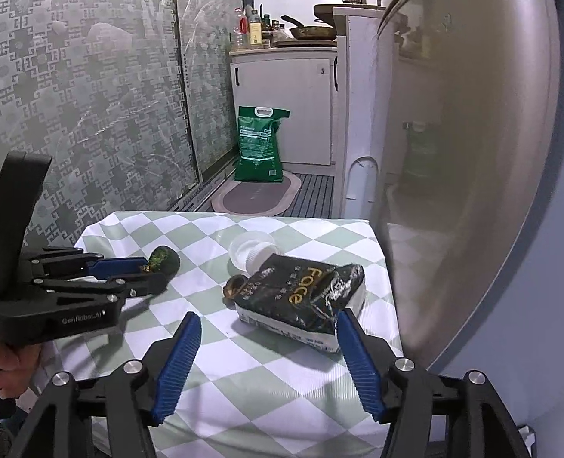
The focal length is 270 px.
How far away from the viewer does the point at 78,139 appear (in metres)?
0.50

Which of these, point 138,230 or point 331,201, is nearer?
point 138,230

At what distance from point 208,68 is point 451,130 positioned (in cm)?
134.2

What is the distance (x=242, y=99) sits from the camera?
1.33 m

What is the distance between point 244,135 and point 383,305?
134.1cm

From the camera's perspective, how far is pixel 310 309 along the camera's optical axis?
0.14m

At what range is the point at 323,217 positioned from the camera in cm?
113.1

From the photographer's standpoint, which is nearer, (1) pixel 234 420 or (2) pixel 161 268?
(1) pixel 234 420

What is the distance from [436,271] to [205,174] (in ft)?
4.08

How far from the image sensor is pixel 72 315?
10.2cm

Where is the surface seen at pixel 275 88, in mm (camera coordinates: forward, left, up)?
(1268, 29, 752)

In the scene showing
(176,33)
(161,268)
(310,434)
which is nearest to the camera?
(310,434)

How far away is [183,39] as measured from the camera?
2.711ft

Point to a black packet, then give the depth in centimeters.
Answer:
(299,294), 15.5 centimeters

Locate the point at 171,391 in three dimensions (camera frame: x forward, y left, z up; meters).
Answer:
(0.067, 0.035, -0.052)

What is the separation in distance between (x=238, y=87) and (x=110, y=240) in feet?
4.31

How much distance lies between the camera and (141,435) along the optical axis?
41mm

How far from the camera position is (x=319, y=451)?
0.10 m
